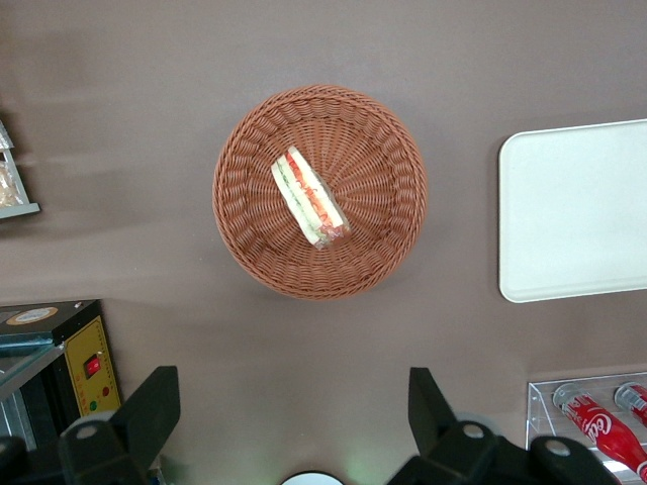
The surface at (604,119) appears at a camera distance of 57 cm.
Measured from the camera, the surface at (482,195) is 59 cm away.
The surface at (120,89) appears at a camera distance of 55 cm.
